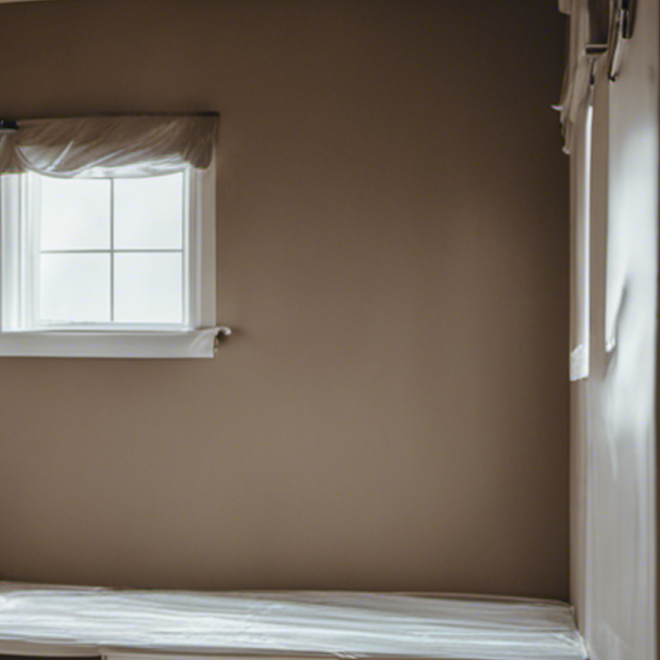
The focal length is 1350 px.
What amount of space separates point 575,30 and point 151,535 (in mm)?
2117

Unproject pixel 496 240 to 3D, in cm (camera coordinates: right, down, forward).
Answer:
(53, -28, 455)

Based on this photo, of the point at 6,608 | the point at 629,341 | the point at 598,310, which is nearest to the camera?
the point at 629,341

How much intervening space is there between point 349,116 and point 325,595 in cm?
159

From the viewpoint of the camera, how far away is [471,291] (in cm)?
454

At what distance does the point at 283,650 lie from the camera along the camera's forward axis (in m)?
3.65

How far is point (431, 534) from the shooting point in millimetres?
4485

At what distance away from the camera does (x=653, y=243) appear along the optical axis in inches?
92.8

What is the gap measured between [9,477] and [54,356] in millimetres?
459

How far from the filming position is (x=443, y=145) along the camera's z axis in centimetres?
460

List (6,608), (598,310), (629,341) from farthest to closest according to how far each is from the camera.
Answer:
(6,608) > (598,310) > (629,341)

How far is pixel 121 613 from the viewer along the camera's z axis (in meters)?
4.04

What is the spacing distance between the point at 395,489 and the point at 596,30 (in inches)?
71.7

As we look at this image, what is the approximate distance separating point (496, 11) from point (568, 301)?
3.17ft

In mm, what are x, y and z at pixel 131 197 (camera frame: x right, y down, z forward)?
(-692, -460, 4746)

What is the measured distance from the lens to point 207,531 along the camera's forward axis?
4.57 m

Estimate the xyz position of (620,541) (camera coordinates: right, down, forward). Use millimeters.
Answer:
(577, 425, 2755)

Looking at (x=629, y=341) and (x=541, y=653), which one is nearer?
(x=629, y=341)

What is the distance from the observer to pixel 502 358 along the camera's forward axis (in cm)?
451

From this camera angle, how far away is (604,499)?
312cm

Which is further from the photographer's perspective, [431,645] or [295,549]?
[295,549]

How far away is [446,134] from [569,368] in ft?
2.86

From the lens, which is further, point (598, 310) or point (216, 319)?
point (216, 319)
